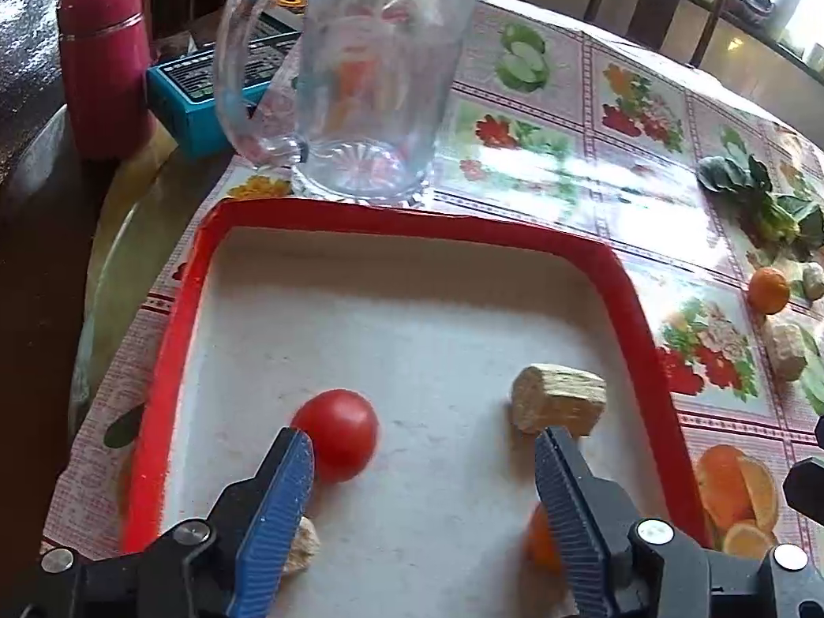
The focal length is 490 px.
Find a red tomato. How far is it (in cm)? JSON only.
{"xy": [341, 430], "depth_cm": 15.8}
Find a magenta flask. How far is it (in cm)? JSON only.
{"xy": [102, 67], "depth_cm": 24.3}
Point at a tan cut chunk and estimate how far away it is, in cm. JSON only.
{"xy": [558, 398], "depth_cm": 18.4}
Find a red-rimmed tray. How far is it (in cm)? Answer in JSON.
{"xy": [416, 225], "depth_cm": 22.9}
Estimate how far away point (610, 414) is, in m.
0.21
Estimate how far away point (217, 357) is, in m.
0.19
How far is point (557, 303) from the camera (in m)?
0.24
